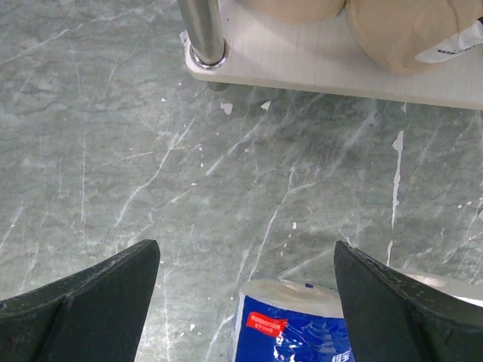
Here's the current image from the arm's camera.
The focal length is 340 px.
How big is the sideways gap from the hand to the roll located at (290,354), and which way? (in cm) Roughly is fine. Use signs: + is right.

2

